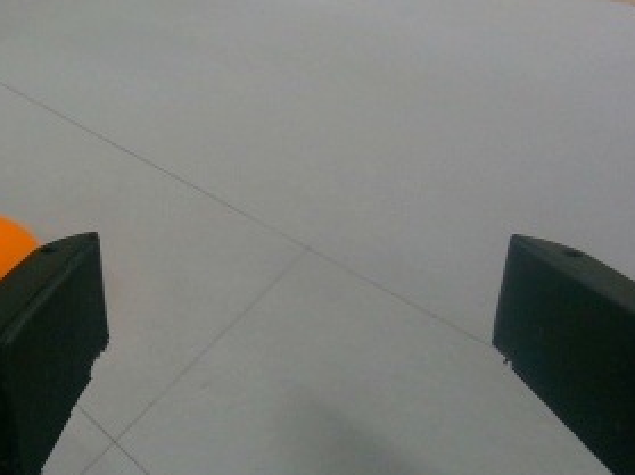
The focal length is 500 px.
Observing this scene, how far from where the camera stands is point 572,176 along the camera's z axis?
0.22m

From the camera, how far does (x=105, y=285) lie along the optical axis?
17.0 cm

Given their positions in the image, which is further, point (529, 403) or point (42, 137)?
point (42, 137)

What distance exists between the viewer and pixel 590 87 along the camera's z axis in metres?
0.27

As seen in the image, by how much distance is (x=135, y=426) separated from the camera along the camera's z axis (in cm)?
13.6

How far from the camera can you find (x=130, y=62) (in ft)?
0.93

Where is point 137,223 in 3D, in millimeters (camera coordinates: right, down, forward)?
(-72, -6, 191)

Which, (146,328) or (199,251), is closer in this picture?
(146,328)

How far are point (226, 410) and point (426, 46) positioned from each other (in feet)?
0.80

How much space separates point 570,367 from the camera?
0.271 ft

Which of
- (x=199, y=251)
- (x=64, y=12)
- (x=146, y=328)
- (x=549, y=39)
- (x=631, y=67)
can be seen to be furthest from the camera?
(x=64, y=12)

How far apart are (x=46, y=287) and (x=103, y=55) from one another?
0.27 m

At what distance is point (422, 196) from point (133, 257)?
0.12 metres

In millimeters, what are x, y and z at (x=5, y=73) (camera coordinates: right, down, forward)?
(-186, -98, 273)

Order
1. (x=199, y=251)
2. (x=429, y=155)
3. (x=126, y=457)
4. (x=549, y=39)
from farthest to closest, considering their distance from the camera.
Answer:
(x=549, y=39), (x=429, y=155), (x=199, y=251), (x=126, y=457)

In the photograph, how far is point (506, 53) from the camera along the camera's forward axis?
29.8 cm

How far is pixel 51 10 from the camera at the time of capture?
1.107ft

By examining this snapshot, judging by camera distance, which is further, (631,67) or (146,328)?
(631,67)

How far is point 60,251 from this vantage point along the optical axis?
0.276 ft

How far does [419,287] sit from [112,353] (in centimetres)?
10.5

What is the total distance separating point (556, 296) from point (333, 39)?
0.849 ft

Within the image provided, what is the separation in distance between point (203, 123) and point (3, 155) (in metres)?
0.10

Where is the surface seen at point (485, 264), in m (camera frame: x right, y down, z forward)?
(0.059, 0.010, 0.185)
